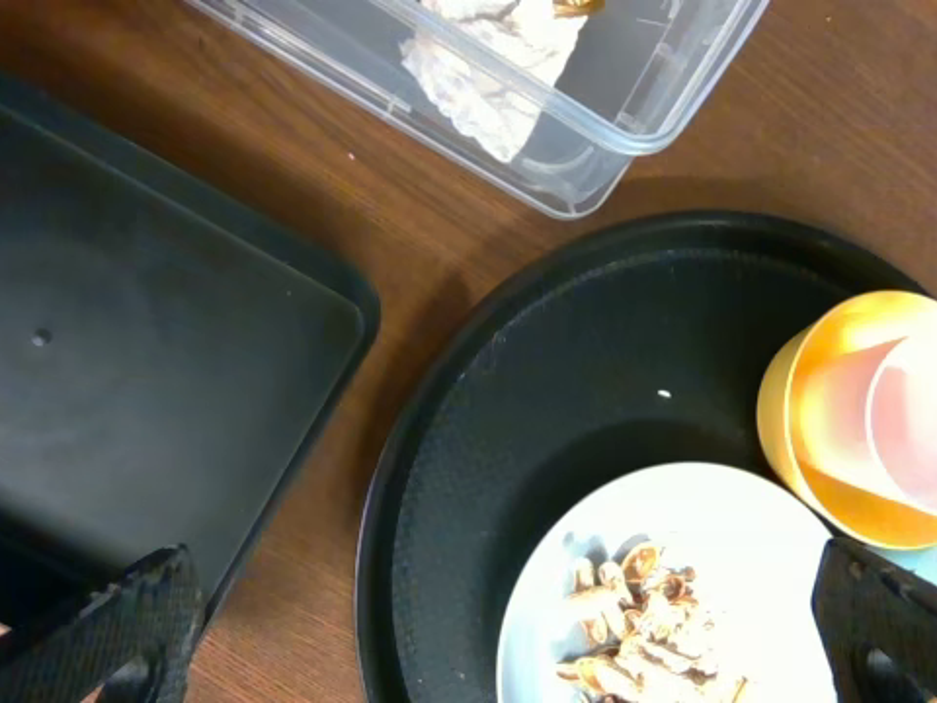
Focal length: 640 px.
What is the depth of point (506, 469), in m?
0.31
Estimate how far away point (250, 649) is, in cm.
28.8
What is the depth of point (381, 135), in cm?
31.9
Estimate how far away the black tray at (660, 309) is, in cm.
31.8
